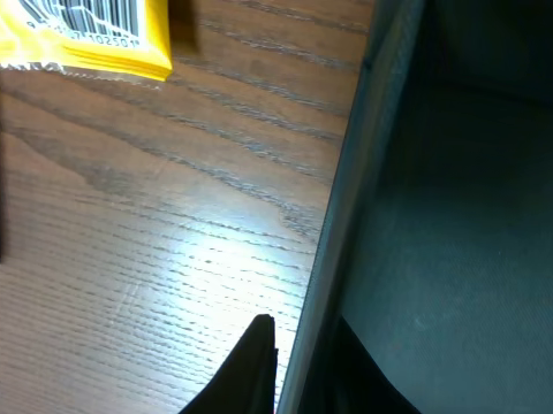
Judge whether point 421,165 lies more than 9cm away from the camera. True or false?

true

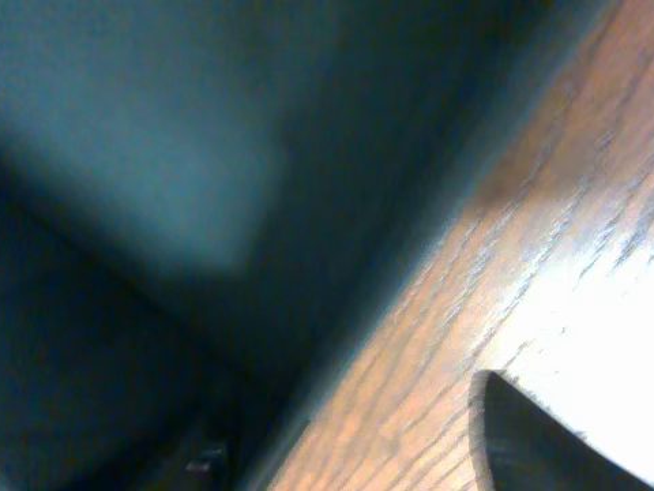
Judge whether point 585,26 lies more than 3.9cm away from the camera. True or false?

true

